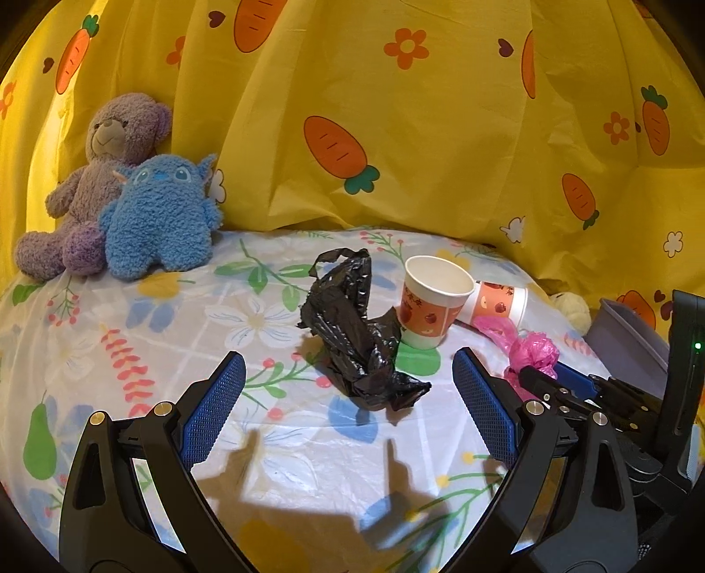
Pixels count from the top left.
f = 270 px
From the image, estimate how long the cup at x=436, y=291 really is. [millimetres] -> Around 95 mm
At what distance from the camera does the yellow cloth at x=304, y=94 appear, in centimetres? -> Around 33.4 cm
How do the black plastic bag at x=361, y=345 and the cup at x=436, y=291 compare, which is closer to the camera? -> The black plastic bag
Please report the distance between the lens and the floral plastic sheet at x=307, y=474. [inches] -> Around 5.7 in
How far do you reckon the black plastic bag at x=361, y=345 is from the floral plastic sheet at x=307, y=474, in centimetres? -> Around 10.2 cm
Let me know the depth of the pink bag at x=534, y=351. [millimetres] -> Around 163 mm
